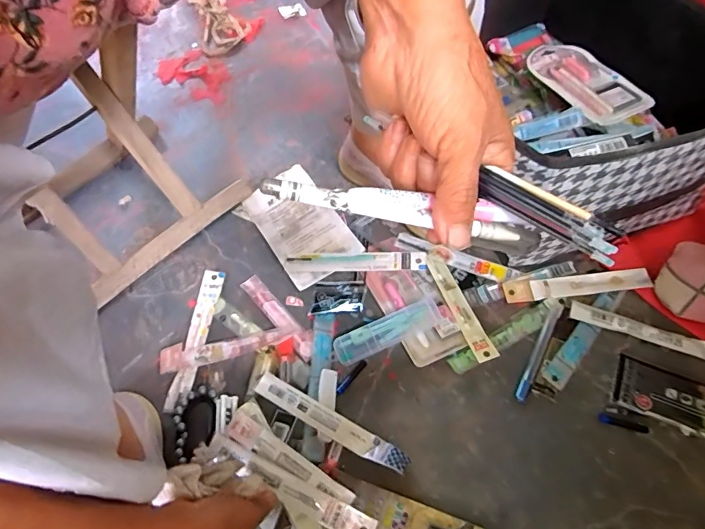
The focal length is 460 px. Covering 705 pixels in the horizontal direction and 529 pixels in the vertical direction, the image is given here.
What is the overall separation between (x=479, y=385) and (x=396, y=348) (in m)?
0.100

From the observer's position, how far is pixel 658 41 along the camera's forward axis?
624 millimetres

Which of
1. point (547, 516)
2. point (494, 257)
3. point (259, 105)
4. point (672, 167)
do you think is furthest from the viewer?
point (259, 105)

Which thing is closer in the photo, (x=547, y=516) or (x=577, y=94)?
(x=547, y=516)

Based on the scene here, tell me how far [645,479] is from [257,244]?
1.658 feet

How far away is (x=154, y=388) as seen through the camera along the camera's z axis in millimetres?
510

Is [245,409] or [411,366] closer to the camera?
[245,409]

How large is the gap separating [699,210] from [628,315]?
18.5 centimetres

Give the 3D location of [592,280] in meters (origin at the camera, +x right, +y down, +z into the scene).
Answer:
(0.295, 0.020, 0.563)

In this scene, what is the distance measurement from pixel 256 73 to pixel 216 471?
692 mm

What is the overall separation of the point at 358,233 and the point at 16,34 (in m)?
0.474

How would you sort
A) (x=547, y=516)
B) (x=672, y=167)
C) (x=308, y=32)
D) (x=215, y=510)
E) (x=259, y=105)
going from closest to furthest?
1. (x=215, y=510)
2. (x=547, y=516)
3. (x=672, y=167)
4. (x=259, y=105)
5. (x=308, y=32)

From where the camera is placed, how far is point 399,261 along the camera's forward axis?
1.849 feet

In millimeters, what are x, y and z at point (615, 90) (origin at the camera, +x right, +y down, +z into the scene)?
(385, -254, 673)

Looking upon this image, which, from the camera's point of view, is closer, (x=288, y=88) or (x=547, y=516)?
(x=547, y=516)

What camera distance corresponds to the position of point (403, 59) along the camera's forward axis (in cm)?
21.0

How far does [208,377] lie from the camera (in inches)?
20.05

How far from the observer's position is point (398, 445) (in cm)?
46.6

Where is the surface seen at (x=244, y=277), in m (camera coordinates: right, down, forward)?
(-0.137, 0.016, 0.584)

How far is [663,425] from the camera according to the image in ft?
1.555

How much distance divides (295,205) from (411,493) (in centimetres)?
37.7

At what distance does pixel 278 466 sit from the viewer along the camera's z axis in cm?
42.9

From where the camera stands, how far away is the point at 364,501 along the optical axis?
1.428 ft
